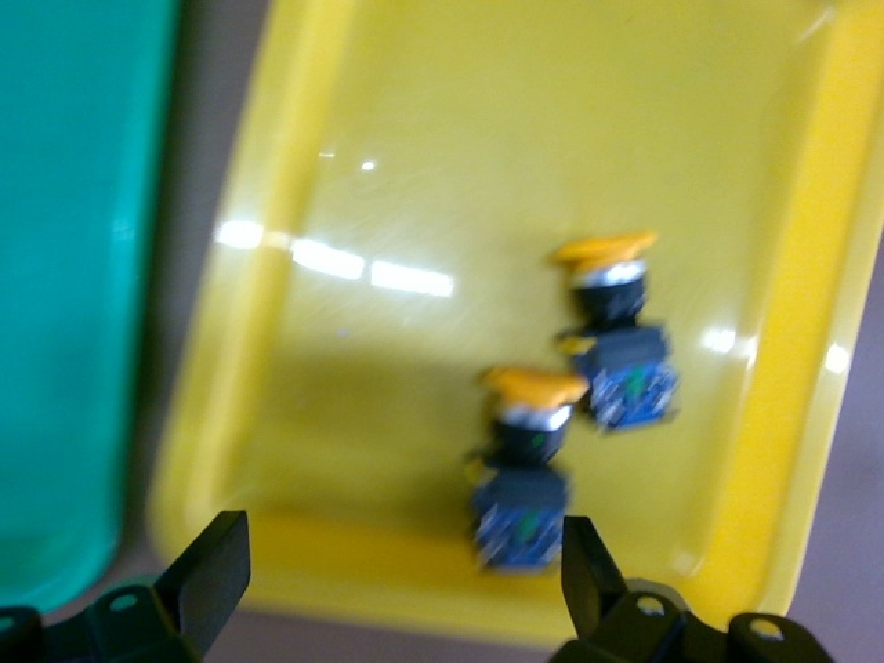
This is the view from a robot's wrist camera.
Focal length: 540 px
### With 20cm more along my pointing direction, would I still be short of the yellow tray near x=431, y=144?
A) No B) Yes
A)

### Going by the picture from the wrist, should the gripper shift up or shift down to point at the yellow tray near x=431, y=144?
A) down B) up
B)

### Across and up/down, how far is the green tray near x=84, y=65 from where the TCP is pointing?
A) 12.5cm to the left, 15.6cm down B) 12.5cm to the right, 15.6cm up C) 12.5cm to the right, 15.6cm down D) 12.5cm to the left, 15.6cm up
D)

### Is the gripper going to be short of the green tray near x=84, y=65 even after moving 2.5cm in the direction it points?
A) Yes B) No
A)

